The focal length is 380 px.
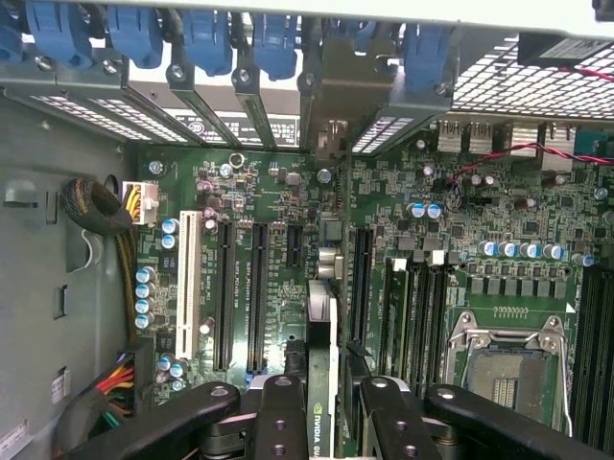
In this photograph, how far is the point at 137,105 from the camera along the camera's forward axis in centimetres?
13.9

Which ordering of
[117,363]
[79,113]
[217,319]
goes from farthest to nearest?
[217,319] > [117,363] > [79,113]

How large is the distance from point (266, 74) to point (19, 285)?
0.405 feet

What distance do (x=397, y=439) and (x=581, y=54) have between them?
101 millimetres

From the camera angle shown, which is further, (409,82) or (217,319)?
(217,319)

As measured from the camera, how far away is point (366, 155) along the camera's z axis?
226mm

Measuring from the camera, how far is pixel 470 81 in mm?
148

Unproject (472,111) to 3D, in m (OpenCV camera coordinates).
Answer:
(0.083, -0.061, 0.188)

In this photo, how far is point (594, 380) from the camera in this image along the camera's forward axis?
0.236 m

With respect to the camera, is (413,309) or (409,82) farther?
(413,309)

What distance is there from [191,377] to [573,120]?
255 millimetres

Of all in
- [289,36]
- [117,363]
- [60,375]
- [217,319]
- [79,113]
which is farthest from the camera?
[217,319]

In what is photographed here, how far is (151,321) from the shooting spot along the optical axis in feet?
0.737

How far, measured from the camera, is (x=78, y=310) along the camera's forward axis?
183 millimetres

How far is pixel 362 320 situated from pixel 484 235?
0.092 meters

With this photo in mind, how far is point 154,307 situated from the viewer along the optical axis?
8.90 inches

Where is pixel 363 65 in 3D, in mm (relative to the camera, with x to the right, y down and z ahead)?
(16, -48, 108)

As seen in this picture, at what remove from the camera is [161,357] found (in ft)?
0.739

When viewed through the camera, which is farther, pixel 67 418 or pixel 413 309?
pixel 413 309

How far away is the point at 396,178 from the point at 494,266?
0.268ft

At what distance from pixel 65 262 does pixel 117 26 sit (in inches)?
4.54

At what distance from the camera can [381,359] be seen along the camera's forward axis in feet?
0.762

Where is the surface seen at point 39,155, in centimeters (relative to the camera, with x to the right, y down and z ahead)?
(-10.7, -3.2, 15.0)
